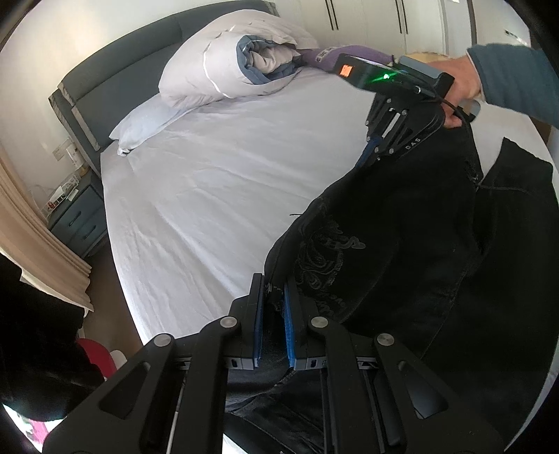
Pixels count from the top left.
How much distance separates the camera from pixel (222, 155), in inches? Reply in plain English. Seen from the camera, pixel (222, 155) lies at a depth of 22.1 inches.
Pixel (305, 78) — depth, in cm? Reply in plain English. Measured from the camera, pixel (305, 78) is 78.7 centimeters away.
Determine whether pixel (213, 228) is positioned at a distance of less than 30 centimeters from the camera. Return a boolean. false
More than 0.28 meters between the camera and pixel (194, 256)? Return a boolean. true
